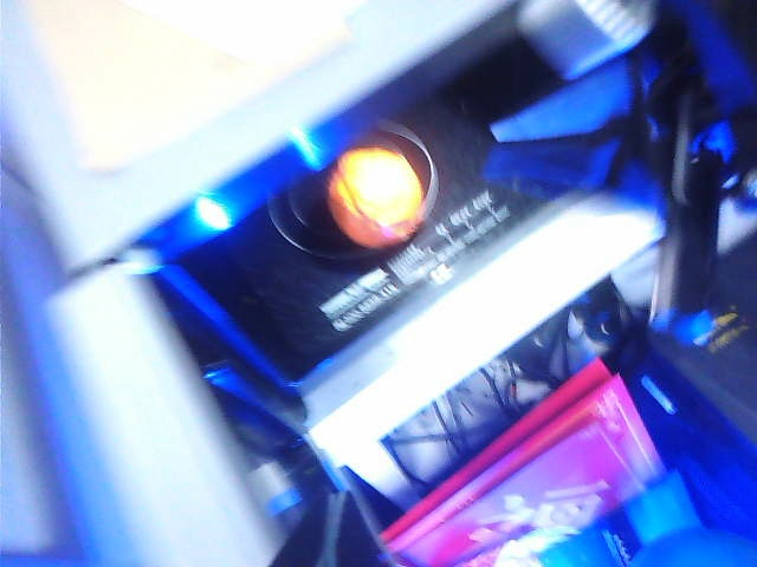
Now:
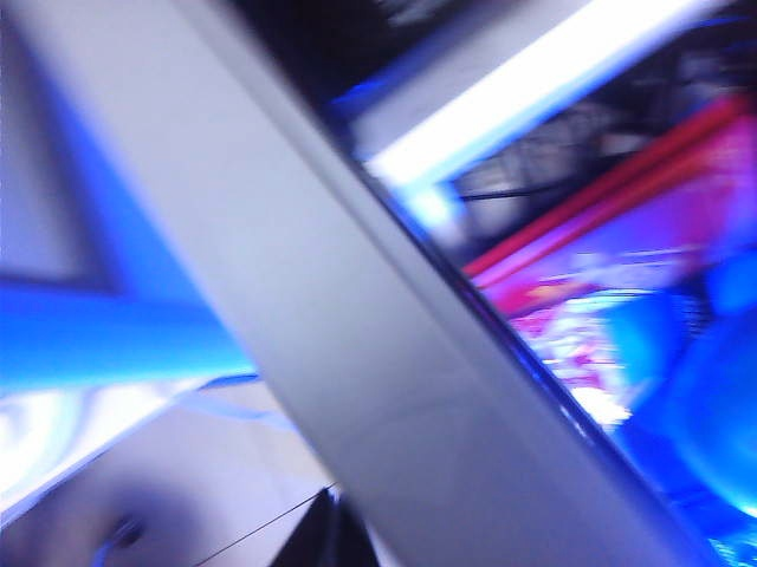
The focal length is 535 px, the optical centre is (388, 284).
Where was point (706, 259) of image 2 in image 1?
[622, 496]
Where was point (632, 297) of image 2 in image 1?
[565, 537]
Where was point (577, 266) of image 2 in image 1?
[510, 508]
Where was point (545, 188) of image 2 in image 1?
[476, 431]
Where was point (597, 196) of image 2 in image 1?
[516, 442]
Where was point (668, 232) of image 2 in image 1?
[583, 472]
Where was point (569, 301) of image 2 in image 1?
[510, 543]
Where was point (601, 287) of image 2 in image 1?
[535, 527]
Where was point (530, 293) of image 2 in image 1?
[472, 536]
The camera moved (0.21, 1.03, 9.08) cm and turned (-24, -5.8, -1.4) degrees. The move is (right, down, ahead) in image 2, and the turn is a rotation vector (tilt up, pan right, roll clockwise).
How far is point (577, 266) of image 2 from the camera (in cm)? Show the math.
In image 1: (510, 508)
Lens distortion: small
Corrected for the turn = (510, 508) rotated by (24, 5.8, 1.4) degrees = (554, 278)
Shift in x = 554 − 577 = -23 px
Pixels from centre = 554 − 388 = 166 px
Depth = (focal length × move right − pixels from centre × move ahead) / shift = (535 × 0.21 − 166 × 9.08) / (-23) = (112.35 − 1507.28) / (-23) = -1394.93 / (-23) = 60.6 cm
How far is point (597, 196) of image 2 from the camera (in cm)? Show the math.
In image 1: (516, 442)
Lens distortion: small
Corrected for the turn = (516, 442) rotated by (24, 5.8, 1.4) degrees = (569, 218)
Shift in x = 569 − 597 = -28 px
Pixels from centre = 569 − 388 = 181 px
Depth = (focal length × move right − pixels from centre × move ahead) / shift = (535 × 0.21 − 181 × 9.08) / (-28) = (112.35 − 1643.48) / (-28) = -1531.13 / (-28) = 54.7 cm
